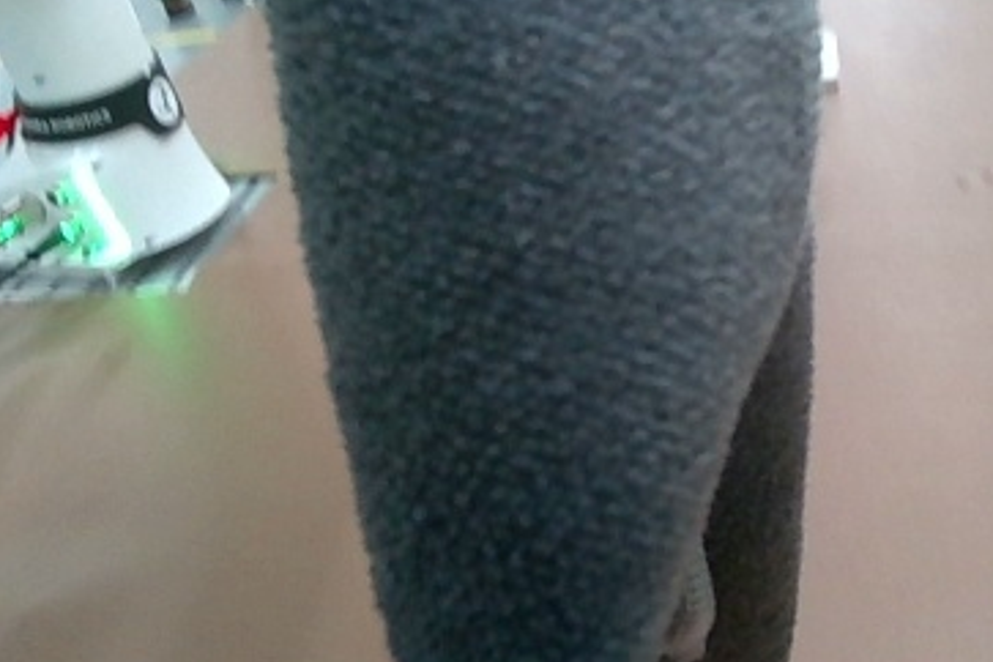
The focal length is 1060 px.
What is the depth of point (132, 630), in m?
0.574
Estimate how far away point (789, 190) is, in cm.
10.1
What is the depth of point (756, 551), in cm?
15.9
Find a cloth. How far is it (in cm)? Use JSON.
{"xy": [540, 4], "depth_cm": 9.0}
